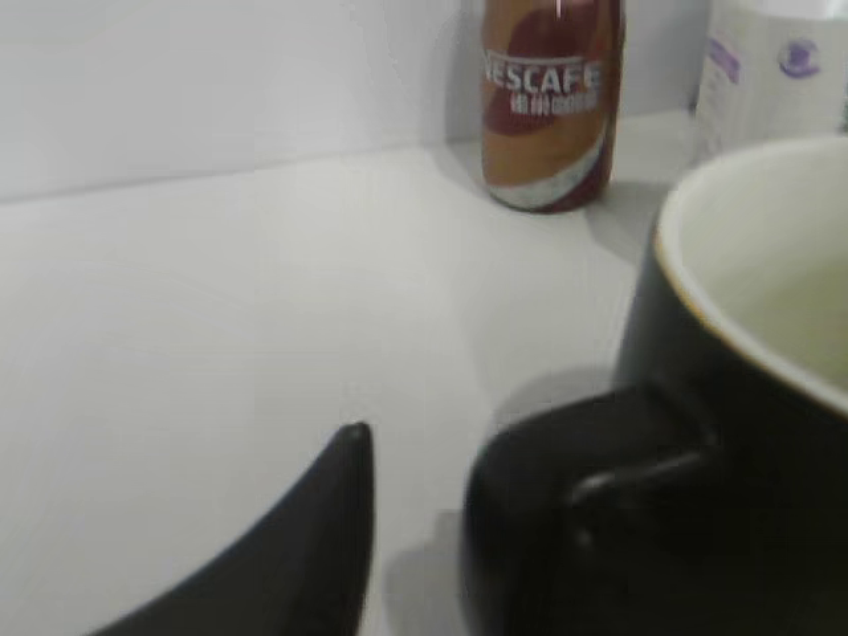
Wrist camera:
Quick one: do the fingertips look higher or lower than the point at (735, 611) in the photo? higher
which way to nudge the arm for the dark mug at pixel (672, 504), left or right right
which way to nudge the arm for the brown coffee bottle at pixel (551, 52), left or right right
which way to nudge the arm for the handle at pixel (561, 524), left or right right
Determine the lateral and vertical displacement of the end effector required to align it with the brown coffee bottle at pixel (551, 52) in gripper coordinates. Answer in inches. right by 1.7, up by 2.9
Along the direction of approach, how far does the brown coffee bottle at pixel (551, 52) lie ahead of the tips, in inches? 6.2
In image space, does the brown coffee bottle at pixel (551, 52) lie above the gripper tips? yes
